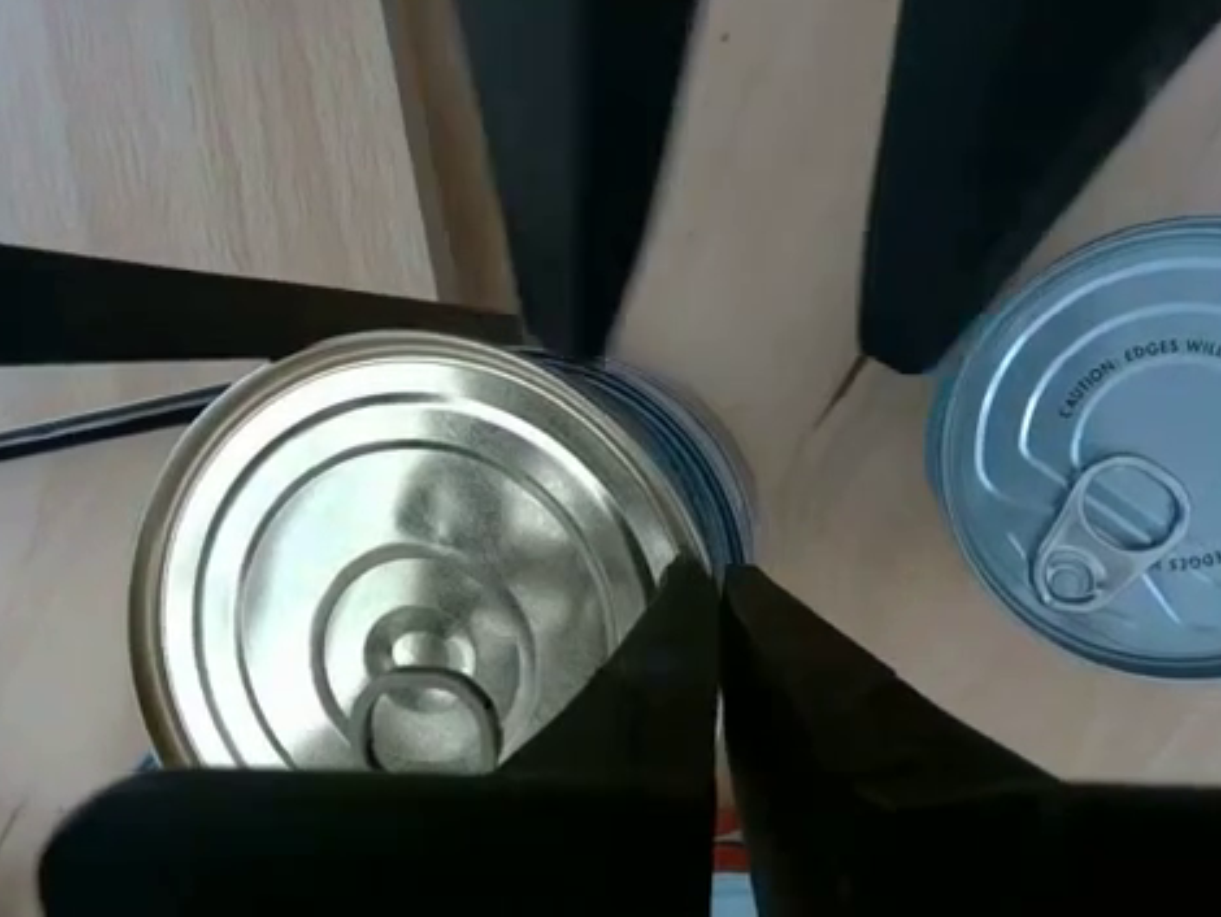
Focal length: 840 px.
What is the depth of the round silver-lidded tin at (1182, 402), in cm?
15.8
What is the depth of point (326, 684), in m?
0.12
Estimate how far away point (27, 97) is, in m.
0.18
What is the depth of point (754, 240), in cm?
19.7
